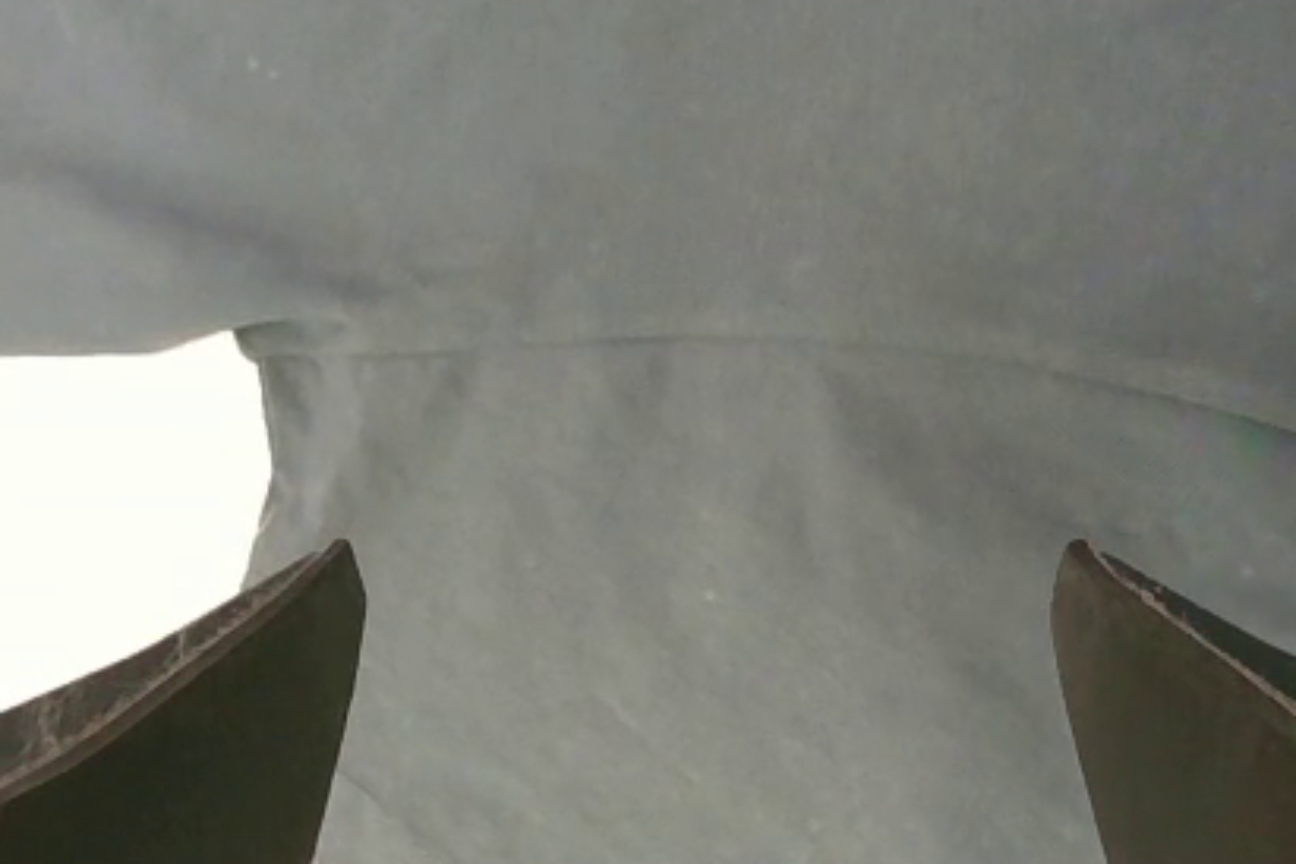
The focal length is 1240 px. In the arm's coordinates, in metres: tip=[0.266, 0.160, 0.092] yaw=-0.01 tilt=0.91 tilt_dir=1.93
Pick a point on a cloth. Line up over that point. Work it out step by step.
Cloth: at (783, 140)
Where the gripper would land: (896, 510)
Error right in the picture ≈ -0.021 m
Error up in the picture ≈ 0.067 m
Picture right, in the arm's axes = (cos(yaw), sin(yaw)) = (cos(-0.01), sin(-0.01)) = (1.000, -0.010)
Picture up, in the arm's axes = (-sin(yaw), cos(yaw)) = (0.010, 1.000)
Move = error right × picture right + error up × picture up = -0.021 × (1.000, -0.010) + 0.067 × (0.010, 1.000) = (-0.020, 0.067) m
New position = tip + move = (0.266, 0.160) + (-0.020, 0.067) = (0.246, 0.227) m
Length of the move = √((-0.020)² + 0.067²) = 0.070 m
Already lined up (within 0.02 m)? 0.070 ≥ 0.02, so no
